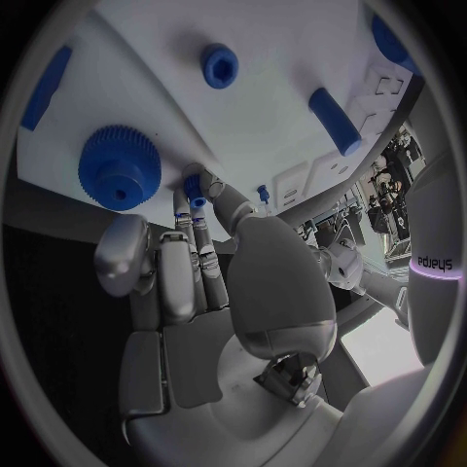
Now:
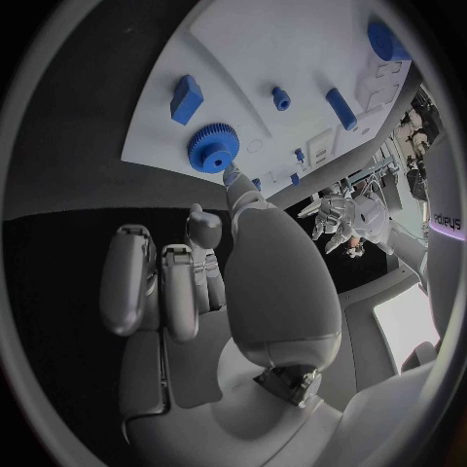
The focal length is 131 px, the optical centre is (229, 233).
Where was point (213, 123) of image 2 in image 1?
[114, 125]
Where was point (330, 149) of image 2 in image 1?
[301, 189]
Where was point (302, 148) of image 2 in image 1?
[266, 185]
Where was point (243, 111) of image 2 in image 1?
[161, 107]
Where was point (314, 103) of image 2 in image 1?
[289, 114]
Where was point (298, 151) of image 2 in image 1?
[261, 189]
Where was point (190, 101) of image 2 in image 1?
moved
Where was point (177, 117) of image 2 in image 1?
moved
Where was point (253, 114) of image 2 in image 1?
[180, 114]
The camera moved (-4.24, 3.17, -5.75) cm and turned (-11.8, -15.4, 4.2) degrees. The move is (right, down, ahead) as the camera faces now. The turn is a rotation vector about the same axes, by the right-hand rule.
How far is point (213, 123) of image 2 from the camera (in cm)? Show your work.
Match in image 1: (114, 125)
Lens distortion: too large to triangulate
Estimated depth: about 11.2 cm
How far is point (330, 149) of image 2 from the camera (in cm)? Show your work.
Match in image 1: (301, 189)
Lens distortion: too large to triangulate
Estimated depth: about 20.9 cm
